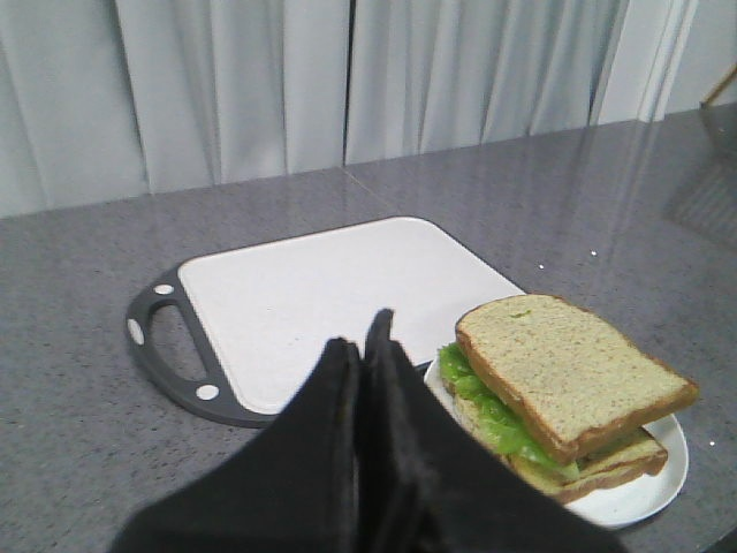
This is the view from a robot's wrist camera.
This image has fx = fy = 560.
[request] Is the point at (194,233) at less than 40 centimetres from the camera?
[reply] no
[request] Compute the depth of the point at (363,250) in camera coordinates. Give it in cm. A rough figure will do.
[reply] 62 centimetres
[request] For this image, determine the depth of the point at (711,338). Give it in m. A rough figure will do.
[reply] 0.53 metres
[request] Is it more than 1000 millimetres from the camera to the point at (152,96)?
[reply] no
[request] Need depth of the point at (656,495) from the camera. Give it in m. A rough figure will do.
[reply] 0.37 metres
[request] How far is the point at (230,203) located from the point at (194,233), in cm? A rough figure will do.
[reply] 9 centimetres
